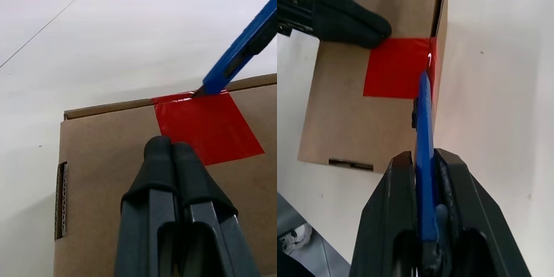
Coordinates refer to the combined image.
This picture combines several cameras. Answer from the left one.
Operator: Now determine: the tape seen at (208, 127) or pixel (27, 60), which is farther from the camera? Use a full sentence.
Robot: Comparing the tape seen at (208, 127) with pixel (27, 60), the object at greater depth is pixel (27, 60).
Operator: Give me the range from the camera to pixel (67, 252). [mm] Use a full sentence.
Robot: The range from the camera to pixel (67, 252) is 91 mm.
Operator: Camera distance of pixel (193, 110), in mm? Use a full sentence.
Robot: From the lens, pixel (193, 110) is about 135 mm away.
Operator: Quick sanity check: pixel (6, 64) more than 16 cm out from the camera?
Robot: yes
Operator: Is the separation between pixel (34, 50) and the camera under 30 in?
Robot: yes
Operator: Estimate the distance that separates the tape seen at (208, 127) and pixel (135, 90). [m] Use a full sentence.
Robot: A string stretched from the tape seen at (208, 127) to pixel (135, 90) would measure 0.115 m.
